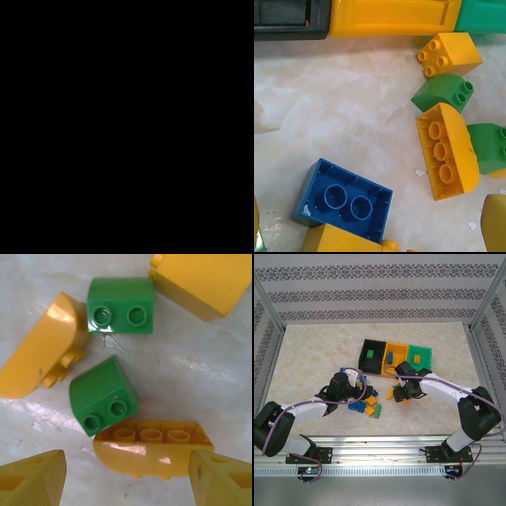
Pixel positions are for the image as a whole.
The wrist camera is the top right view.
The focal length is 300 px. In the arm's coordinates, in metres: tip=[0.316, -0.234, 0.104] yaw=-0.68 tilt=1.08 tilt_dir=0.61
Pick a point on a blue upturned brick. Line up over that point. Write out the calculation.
Blue upturned brick: pixel (345, 199)
Where the gripper would land: (294, 238)
Error right in the image ≈ 0.019 m
Error up in the image ≈ 0.019 m
Image right, in the arm's axes = (cos(yaw), sin(yaw)) = (cos(-0.68), sin(-0.68)) = (0.778, -0.629)
Image up, in the arm's axes = (-sin(yaw), cos(yaw)) = (0.629, 0.778)
Move = error right × image right + error up × image up = 0.019 × (0.778, -0.629) + 0.019 × (0.629, 0.778) = (0.027, 0.003) m
New position = tip + move = (0.316, -0.234) + (0.027, 0.003) = (0.343, -0.231) m
Length of the move = √(0.027² + 0.003²) = 0.027 m
Lined up before the move (within 0.02 m)? 0.027 ≥ 0.02, so no
